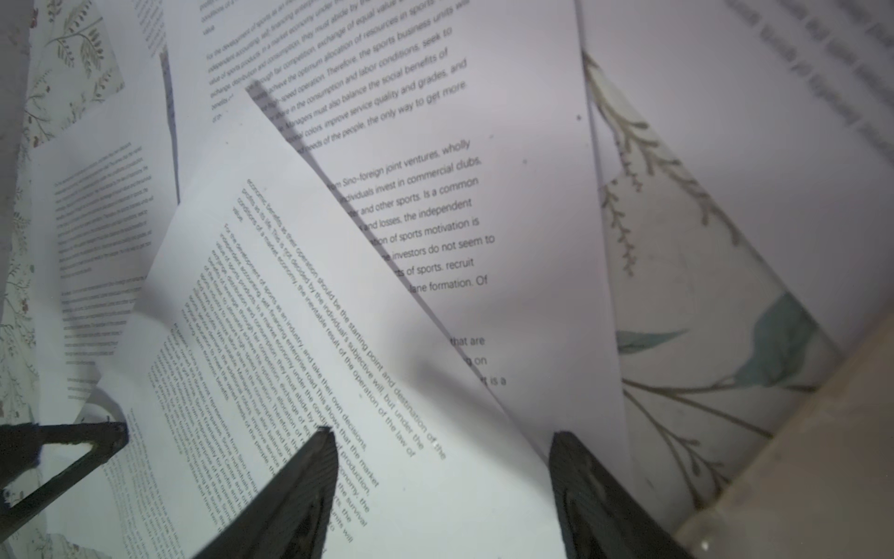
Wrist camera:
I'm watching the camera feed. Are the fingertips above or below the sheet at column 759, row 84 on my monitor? below
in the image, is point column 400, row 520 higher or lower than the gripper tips lower
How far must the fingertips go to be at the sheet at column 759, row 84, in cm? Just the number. 12.3
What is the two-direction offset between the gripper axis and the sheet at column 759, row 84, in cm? right by 7.8 / up by 9.1
